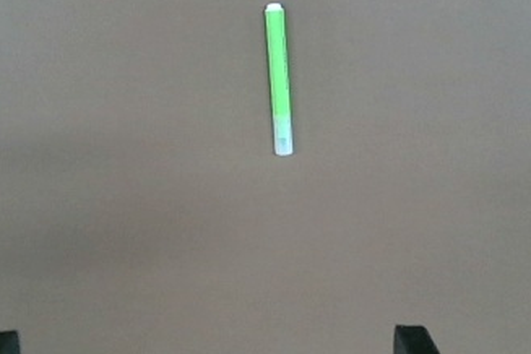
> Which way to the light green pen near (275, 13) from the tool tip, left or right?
Hmm, right.
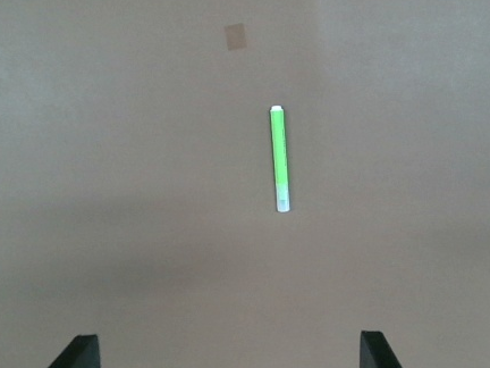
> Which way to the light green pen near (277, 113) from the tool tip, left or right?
Hmm, right.
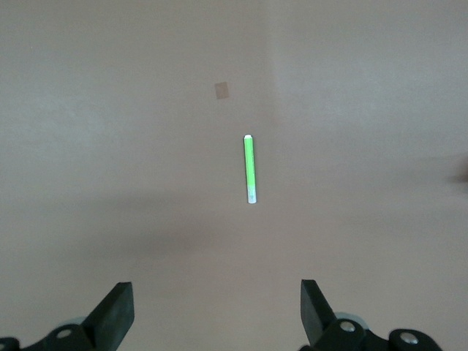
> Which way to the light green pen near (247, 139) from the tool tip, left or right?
Hmm, right.
